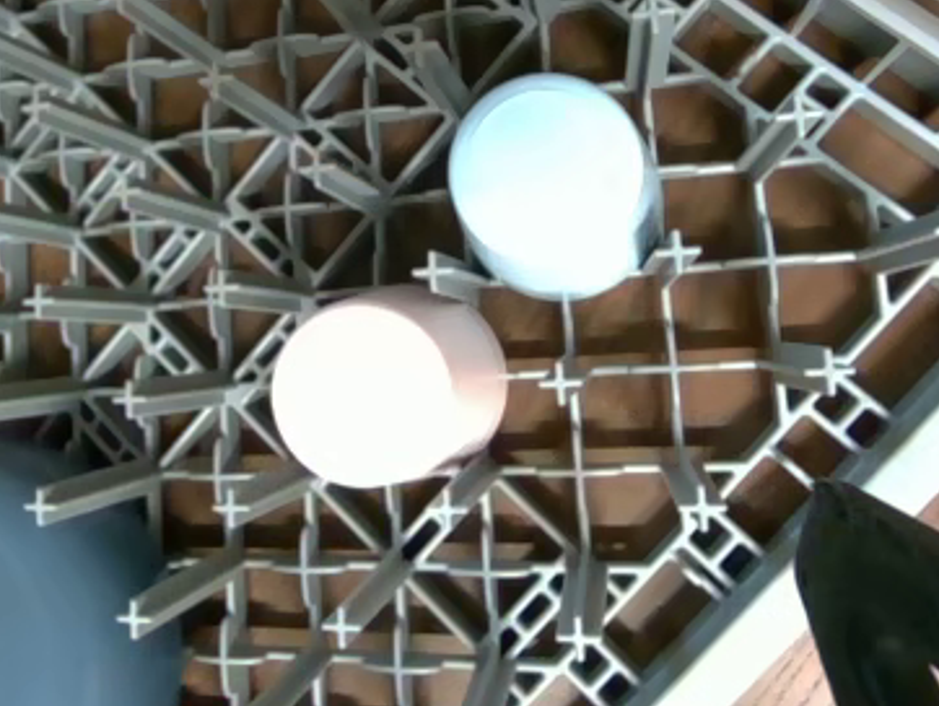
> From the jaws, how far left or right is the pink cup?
0.004 metres right
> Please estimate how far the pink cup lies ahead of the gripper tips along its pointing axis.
0.147 metres
